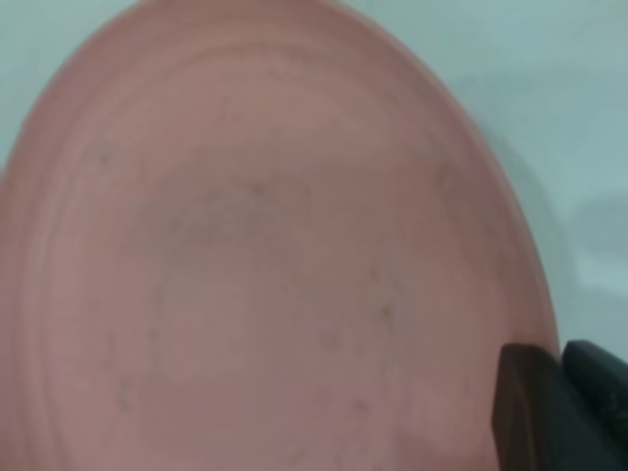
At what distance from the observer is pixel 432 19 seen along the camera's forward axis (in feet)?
0.78

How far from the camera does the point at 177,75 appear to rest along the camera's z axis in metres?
0.17

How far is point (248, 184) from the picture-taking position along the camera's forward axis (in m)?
0.17

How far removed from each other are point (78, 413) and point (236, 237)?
0.07 m

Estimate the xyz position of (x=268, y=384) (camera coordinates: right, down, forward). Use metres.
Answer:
(-0.011, 0.039, 0.163)

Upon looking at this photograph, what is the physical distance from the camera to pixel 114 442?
0.574 feet

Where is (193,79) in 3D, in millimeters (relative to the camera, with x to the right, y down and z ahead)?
(-32, -45, 169)

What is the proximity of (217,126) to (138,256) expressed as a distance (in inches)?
1.75

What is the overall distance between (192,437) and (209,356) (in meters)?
0.02

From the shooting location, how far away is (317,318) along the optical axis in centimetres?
16.0

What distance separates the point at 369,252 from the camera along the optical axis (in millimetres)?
157

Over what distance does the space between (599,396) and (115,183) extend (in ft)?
0.44

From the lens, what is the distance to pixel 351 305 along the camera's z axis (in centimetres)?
15.7

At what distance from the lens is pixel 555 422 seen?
3.71 inches

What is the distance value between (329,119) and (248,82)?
0.99 inches

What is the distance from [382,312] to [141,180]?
7.9 cm

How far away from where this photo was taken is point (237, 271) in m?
0.17

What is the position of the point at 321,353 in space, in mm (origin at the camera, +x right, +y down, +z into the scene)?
(3, 30, 159)
